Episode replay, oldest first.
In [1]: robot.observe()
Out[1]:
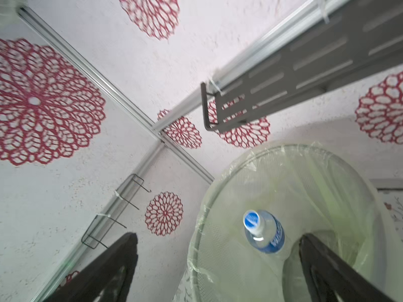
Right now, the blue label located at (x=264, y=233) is 0.223 m from the gripper tips.
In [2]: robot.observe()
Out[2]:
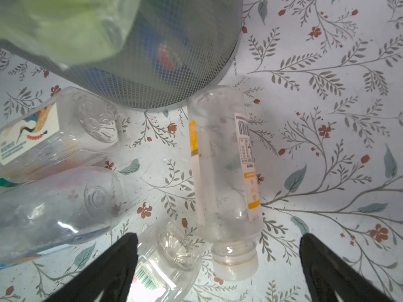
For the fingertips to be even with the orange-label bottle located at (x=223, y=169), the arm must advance 0.053 m.
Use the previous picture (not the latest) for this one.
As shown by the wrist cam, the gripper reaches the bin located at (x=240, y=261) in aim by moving down.
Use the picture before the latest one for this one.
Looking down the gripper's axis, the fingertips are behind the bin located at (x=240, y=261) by 0.140 m.
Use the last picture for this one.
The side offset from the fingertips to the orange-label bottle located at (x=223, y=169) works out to 0.004 m right.
